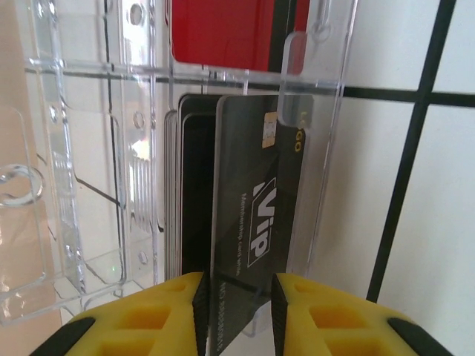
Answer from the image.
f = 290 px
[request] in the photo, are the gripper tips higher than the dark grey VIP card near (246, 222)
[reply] no
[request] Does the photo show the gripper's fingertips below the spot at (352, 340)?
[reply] no
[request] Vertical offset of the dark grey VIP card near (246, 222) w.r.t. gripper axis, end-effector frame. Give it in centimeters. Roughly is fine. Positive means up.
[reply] 2
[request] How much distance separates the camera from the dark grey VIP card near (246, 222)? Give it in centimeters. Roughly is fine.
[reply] 9
